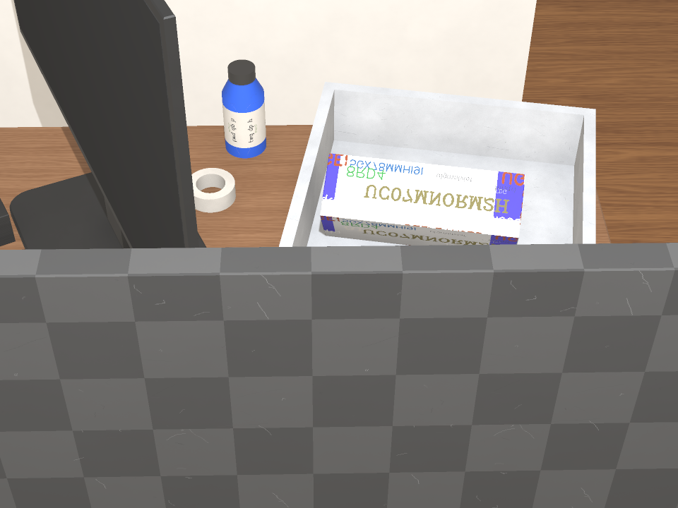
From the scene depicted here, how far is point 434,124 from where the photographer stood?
131.6 centimetres

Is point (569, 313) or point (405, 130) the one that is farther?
point (405, 130)

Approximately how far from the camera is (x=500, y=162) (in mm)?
1329

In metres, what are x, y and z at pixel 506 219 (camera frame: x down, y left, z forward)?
(-0.034, -0.165, 1.160)

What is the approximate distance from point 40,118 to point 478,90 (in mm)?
675

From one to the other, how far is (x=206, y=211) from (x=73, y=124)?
0.554 ft

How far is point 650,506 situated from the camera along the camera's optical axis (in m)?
0.741

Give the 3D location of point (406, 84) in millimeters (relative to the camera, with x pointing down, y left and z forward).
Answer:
(-258, -102, 1784)

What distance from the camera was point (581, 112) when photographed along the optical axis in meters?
1.279

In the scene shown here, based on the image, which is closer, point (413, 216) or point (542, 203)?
point (413, 216)

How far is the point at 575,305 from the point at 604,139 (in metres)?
2.048

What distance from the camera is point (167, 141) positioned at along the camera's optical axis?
0.818 meters

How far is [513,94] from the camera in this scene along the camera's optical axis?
1.802 m

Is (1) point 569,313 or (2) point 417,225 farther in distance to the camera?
(2) point 417,225

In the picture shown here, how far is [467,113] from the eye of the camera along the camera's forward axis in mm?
1299

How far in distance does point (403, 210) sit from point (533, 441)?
0.507m

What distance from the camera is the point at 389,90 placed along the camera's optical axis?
1.304m
